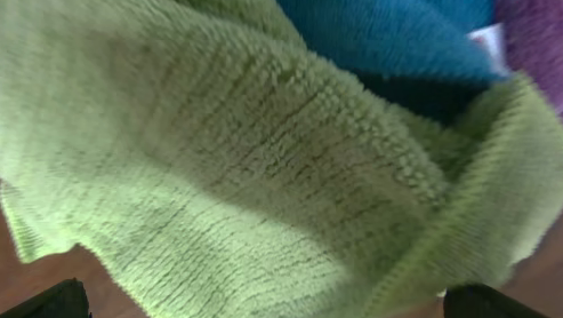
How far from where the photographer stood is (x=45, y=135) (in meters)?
0.133

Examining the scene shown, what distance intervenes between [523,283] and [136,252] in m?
0.176

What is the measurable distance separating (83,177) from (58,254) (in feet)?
0.216

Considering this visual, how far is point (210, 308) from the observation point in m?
0.157

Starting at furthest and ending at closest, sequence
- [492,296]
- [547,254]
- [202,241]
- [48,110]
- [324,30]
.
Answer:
1. [547,254]
2. [202,241]
3. [48,110]
4. [324,30]
5. [492,296]

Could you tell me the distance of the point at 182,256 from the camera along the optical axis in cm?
15.3

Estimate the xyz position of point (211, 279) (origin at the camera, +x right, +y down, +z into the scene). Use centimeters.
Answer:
(-3.0, 5.1, 15.5)

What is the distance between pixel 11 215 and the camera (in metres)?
0.172

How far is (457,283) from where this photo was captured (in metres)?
0.090

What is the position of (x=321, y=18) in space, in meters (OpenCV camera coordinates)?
(0.011, -0.038, 0.103)

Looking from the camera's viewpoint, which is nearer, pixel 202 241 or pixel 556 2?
pixel 556 2

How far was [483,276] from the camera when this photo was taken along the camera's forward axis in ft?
0.298

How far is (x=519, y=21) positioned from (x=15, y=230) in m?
0.220

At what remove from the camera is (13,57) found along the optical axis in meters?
0.118

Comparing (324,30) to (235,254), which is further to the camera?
(235,254)

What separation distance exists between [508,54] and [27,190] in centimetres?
18.4

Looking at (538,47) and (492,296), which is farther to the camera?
(538,47)

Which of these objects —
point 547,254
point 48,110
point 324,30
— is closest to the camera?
point 324,30

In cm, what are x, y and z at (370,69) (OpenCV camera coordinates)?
(2.3, -2.4, 10.0)

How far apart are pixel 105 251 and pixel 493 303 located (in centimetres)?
14.6

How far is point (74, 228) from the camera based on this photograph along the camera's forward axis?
158 millimetres

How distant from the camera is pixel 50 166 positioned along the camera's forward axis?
14.1 cm

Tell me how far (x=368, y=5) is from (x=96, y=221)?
0.134 metres
